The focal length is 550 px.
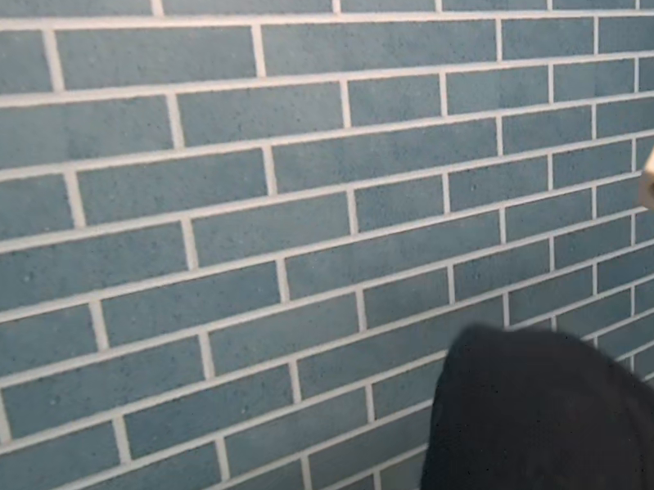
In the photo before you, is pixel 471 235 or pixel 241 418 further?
pixel 471 235

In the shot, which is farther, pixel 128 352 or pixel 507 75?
pixel 507 75

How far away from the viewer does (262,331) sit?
1.529ft

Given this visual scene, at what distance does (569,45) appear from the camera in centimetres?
50.9

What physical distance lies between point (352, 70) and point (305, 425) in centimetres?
28.2

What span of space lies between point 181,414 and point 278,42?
274 millimetres

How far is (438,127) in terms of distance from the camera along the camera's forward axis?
0.479 metres

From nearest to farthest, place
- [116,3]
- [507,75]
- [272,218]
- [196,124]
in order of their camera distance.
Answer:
1. [116,3]
2. [196,124]
3. [272,218]
4. [507,75]

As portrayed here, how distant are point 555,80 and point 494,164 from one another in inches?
4.20

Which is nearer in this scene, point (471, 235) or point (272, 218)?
point (272, 218)

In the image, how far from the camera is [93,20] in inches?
14.97

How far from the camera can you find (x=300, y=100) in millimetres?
435

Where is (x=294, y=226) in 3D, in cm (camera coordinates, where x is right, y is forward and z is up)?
(-2.3, 45.4, 1.5)

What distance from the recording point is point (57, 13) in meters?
0.374

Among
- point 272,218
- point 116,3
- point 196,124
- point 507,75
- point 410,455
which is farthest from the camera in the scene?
point 410,455

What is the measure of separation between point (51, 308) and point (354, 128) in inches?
9.48

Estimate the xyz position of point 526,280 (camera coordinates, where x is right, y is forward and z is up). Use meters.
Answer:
(0.210, 0.552, -0.036)

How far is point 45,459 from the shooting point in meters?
0.433

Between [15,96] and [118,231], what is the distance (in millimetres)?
99

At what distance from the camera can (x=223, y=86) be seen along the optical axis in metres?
0.415

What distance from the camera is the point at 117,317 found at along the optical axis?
1.403 feet

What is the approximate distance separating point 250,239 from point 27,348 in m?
0.153

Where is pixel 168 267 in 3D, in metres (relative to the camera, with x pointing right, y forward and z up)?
(-0.110, 0.432, -0.013)
